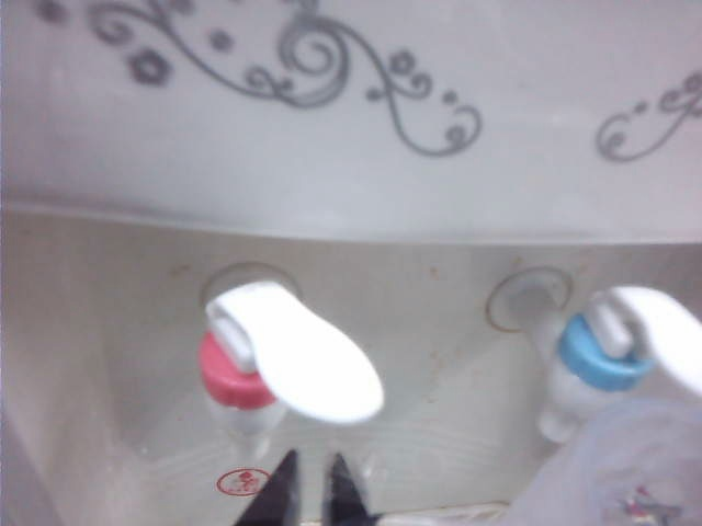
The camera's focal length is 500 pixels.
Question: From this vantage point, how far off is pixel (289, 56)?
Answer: Estimated at 8.7 centimetres.

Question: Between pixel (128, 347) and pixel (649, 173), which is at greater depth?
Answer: Pixel (128, 347).

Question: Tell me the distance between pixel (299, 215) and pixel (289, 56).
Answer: Close to 3.2 centimetres.

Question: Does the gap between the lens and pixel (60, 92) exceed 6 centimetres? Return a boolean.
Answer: True

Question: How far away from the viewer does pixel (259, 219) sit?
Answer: Maybe 10.5 centimetres.

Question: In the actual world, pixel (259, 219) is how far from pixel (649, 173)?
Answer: It's about 8.6 centimetres.

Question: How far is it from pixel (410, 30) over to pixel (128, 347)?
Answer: Close to 14.3 centimetres.

